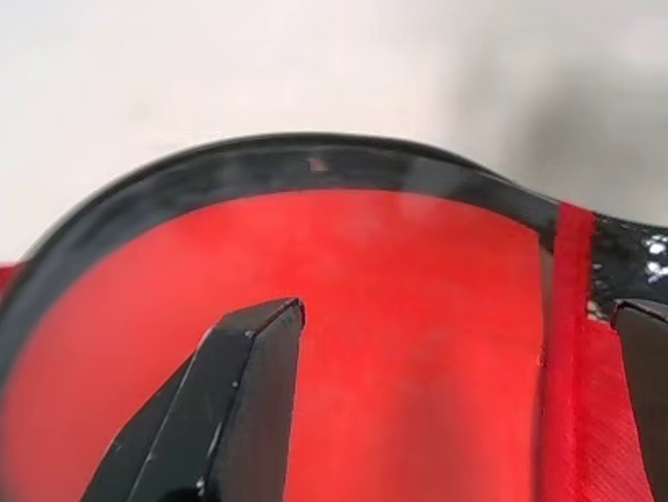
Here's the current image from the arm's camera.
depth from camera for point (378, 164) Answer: 22.4 cm
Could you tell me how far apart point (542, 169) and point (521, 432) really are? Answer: 12.7 cm
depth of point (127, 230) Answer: 22.2 cm
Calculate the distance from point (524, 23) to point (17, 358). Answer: 28.3 cm
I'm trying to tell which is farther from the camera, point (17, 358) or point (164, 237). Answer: point (164, 237)
